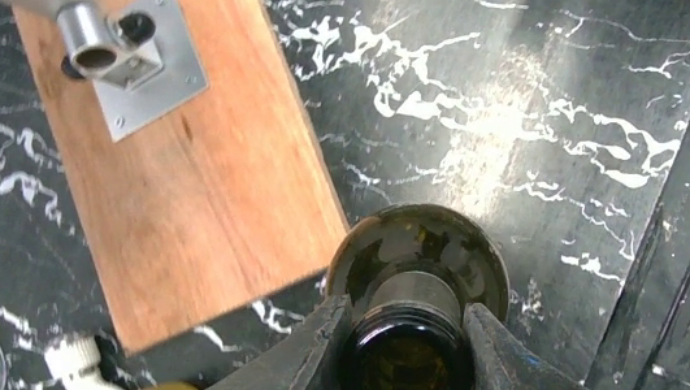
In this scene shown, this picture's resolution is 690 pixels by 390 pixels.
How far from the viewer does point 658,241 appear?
0.35 metres

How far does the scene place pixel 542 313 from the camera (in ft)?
1.22

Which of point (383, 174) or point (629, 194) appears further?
point (383, 174)

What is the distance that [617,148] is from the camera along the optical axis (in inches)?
14.43

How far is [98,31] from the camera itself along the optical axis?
0.43m

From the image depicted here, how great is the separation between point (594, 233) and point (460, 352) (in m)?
0.29

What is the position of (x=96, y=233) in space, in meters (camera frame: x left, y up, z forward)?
(0.207, -0.034, 0.500)

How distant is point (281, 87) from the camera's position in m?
0.45

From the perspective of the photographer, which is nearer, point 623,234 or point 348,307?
point 348,307

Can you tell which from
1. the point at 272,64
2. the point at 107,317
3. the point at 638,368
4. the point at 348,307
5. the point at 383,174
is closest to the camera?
the point at 348,307

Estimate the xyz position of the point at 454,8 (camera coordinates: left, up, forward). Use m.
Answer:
(-0.081, 0.137, 0.419)

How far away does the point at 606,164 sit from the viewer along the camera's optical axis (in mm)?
368

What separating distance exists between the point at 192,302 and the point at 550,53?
1.086 feet

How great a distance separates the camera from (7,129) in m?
0.56

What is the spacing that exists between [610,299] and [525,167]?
0.11m

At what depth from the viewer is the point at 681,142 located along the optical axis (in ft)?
1.16

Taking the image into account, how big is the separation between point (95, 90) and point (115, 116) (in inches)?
1.20

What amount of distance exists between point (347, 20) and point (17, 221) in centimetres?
35.6

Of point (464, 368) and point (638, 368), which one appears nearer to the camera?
point (464, 368)

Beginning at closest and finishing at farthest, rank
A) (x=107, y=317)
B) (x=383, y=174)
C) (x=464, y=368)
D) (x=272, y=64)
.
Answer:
(x=464, y=368), (x=383, y=174), (x=272, y=64), (x=107, y=317)

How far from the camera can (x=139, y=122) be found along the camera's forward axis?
0.49 meters

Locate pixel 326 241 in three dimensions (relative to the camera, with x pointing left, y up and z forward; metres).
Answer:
(0.012, -0.035, 0.422)

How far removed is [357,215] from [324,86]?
4.12 inches
